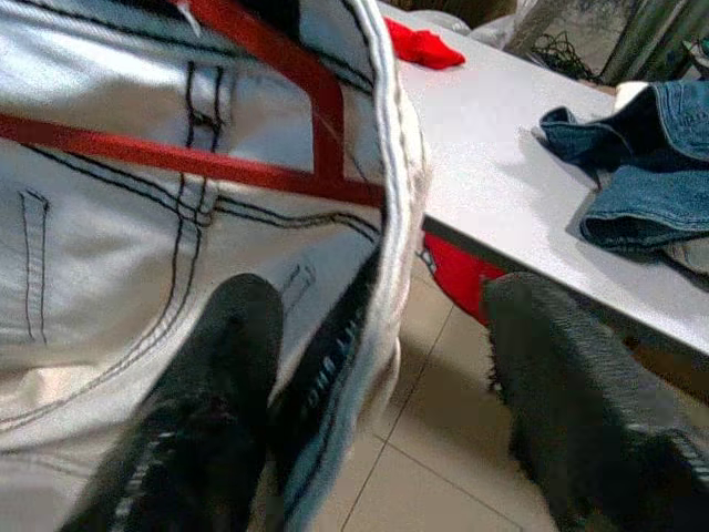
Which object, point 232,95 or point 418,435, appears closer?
point 232,95

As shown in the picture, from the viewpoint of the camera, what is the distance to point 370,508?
827 millimetres

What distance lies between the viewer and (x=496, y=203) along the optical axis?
366 millimetres

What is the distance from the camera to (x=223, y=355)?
69 mm

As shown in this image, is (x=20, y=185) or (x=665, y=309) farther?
(x=665, y=309)

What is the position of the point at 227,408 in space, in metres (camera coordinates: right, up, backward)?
(-0.018, -0.021, -0.063)

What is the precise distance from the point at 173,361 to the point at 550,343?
2.34 inches

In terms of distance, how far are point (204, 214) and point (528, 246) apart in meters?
0.260

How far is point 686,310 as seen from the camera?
325 millimetres

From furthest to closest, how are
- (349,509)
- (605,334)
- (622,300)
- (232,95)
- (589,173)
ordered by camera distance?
1. (349,509)
2. (589,173)
3. (622,300)
4. (232,95)
5. (605,334)

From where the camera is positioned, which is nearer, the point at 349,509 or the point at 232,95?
the point at 232,95

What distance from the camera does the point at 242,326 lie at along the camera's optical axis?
7.5cm

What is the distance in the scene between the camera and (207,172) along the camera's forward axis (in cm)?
12.8

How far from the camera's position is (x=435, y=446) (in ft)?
3.049

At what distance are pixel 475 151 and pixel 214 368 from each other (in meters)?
0.413

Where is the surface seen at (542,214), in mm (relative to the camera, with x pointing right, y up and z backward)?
(155, 40, -372)

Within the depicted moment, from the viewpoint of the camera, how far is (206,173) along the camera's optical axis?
0.128 m

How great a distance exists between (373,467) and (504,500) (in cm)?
27.0

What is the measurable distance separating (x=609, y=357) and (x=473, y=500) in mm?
946

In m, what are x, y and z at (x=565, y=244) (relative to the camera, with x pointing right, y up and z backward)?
(0.162, 0.014, -0.346)

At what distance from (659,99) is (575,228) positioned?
13.4 cm

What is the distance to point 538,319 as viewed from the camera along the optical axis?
76mm

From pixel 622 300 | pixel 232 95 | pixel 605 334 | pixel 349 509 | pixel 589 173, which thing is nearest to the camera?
pixel 605 334
